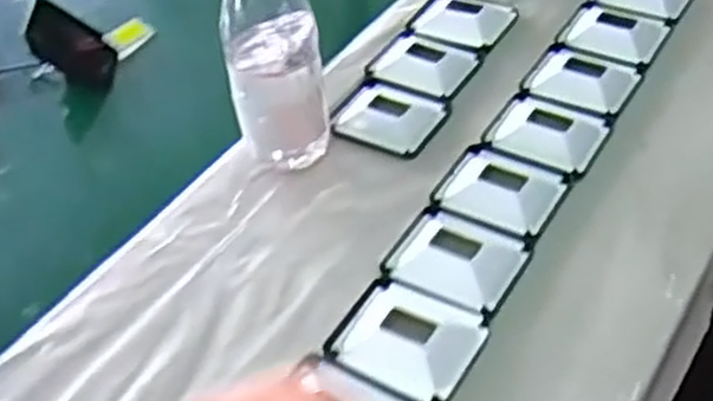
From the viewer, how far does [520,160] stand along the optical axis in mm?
585

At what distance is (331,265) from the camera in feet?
1.810

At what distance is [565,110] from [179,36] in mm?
393

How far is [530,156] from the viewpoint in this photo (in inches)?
23.17

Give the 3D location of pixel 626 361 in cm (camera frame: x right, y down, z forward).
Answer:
(15.2, 9.0, 47.3)

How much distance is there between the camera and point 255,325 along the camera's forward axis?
524 mm

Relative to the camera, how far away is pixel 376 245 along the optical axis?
21.88 inches

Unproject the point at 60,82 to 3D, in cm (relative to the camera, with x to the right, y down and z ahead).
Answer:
(-26.5, -10.6, 77.9)

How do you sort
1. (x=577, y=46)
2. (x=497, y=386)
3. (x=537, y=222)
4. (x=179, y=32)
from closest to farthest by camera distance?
1. (x=497, y=386)
2. (x=537, y=222)
3. (x=577, y=46)
4. (x=179, y=32)

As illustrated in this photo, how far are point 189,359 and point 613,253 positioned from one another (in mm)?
270

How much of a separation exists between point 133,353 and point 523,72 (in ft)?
1.180

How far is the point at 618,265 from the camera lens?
1.729 feet

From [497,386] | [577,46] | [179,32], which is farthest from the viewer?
[179,32]

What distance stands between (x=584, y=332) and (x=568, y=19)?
320 millimetres

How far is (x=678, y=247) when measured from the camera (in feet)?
1.739

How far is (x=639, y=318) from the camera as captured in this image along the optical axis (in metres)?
0.494

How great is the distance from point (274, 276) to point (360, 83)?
0.672ft

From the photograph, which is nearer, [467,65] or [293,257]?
[293,257]

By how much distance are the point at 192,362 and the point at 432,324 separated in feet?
0.473

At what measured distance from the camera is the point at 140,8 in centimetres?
84.5

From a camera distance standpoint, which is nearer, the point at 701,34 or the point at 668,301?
the point at 668,301

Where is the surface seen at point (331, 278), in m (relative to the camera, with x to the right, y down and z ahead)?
(-0.016, 0.050, 0.543)

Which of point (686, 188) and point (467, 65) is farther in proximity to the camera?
point (467, 65)
